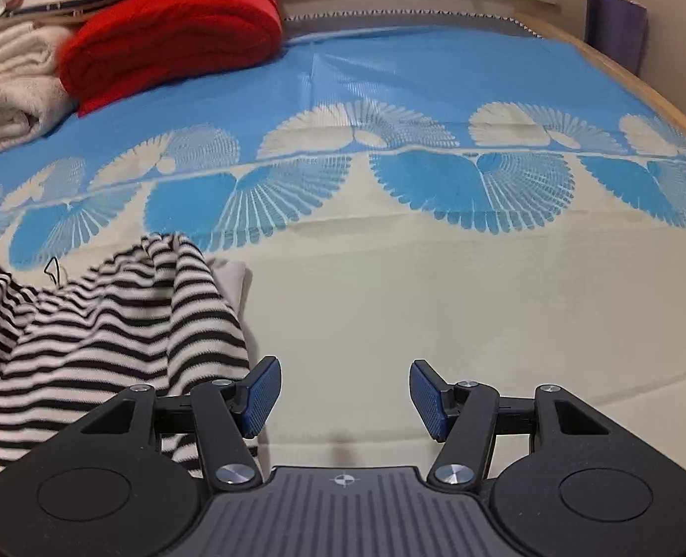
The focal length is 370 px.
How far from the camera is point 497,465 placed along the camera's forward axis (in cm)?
19.4

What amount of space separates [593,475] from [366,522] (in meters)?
0.041

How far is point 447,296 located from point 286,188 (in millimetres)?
228

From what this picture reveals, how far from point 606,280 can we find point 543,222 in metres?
0.094

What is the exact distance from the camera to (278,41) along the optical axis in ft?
2.434

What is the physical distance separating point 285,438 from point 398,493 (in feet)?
0.671

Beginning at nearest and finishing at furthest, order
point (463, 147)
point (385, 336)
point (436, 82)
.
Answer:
1. point (385, 336)
2. point (463, 147)
3. point (436, 82)

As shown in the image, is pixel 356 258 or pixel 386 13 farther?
pixel 386 13

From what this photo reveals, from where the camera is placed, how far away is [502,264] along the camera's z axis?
32.2cm

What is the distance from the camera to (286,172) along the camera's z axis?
17.61 inches

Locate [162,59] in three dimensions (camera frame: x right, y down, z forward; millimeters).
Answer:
(-430, -519, 697)

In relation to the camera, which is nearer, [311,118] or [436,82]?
[311,118]

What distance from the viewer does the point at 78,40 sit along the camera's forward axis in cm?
58.8

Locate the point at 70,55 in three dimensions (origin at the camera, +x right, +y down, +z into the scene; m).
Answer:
(-0.665, -0.543, 0.601)

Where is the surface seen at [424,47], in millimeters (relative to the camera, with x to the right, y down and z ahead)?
(193, -550, 750)

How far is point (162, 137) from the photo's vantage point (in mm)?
567

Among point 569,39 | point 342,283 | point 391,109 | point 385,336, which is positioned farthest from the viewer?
point 569,39

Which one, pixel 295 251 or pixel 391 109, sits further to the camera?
pixel 391 109

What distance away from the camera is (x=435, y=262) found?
33.0cm

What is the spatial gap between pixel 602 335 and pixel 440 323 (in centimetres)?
14.8

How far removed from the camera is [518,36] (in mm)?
835

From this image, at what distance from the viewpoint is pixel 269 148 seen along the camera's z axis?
49.0 centimetres

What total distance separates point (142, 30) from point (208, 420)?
90.0 centimetres
